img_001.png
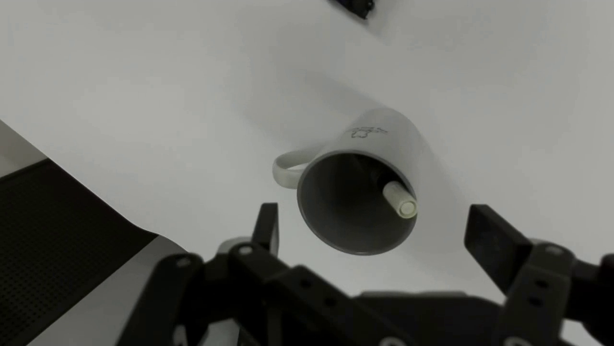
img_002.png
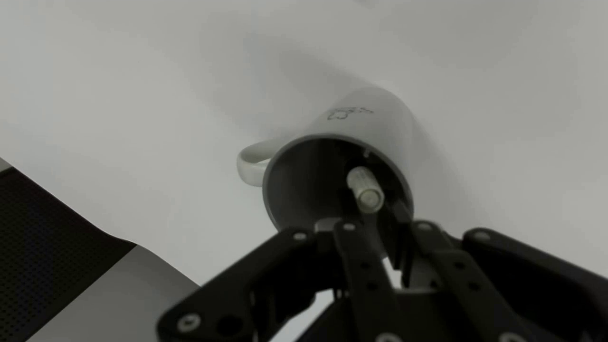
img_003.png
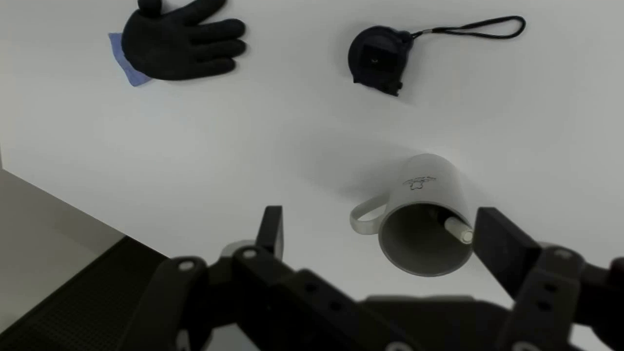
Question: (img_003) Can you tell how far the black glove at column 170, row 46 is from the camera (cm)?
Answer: about 43.4 centimetres

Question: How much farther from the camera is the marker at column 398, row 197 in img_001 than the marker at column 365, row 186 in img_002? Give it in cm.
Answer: 5.6 centimetres

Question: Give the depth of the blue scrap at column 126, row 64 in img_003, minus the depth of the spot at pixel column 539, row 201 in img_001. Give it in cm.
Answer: 15.5 centimetres

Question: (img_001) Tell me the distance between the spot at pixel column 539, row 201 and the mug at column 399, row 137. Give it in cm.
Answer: about 16.4 centimetres

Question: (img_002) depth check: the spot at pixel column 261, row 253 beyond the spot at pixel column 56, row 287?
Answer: no

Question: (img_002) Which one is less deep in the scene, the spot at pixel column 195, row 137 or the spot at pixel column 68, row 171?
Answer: the spot at pixel column 195, row 137

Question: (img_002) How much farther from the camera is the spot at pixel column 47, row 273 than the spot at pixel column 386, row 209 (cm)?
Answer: about 51.9 centimetres

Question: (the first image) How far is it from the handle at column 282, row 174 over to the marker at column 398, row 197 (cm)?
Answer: about 10.1 centimetres

